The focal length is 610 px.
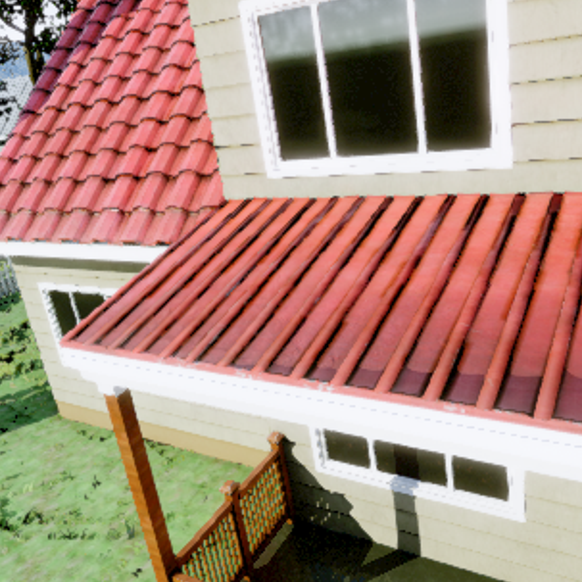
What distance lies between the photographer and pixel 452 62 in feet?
13.6

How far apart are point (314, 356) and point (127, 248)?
4398 mm

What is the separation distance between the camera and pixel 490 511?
535 cm

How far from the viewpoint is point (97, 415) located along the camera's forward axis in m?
9.67

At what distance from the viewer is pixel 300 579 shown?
5.93 meters

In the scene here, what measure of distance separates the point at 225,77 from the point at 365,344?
288cm

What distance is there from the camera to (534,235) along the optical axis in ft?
12.2

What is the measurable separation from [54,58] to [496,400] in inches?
365

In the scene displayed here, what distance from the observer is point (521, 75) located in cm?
390

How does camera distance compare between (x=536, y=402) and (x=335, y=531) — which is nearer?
(x=536, y=402)

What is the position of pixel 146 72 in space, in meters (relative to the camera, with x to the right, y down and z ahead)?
(-1.95, -2.99, 8.21)

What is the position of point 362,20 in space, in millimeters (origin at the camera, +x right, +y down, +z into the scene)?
(508, -1948, 4329)

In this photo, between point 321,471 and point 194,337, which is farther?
point 321,471

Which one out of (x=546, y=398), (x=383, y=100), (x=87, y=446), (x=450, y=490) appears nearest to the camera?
(x=546, y=398)

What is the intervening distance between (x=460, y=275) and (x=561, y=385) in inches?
40.7

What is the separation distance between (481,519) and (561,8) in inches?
162

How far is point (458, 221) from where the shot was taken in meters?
4.09

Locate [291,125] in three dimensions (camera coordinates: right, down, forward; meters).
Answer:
(0.00, -1.36, 4.95)

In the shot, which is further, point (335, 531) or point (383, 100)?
point (335, 531)

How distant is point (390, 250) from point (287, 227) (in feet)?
3.20

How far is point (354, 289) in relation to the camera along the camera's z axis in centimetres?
370

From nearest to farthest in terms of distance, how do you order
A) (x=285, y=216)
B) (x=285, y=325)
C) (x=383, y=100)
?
(x=285, y=325) < (x=383, y=100) < (x=285, y=216)

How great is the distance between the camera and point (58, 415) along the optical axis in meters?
10.2
